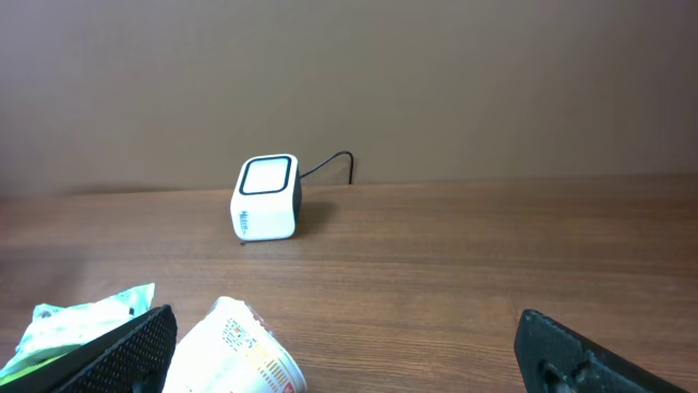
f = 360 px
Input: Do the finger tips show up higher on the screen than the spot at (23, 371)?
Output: Yes.
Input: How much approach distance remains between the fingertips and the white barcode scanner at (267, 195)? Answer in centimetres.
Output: 37.3 centimetres ahead.
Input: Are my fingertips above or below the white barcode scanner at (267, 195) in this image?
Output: The fingertips appear below the white barcode scanner at (267, 195) in the image.
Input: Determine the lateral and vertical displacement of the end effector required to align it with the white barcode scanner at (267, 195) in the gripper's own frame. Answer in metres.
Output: It's 0.111 metres left and 0.133 metres down in the gripper's frame.
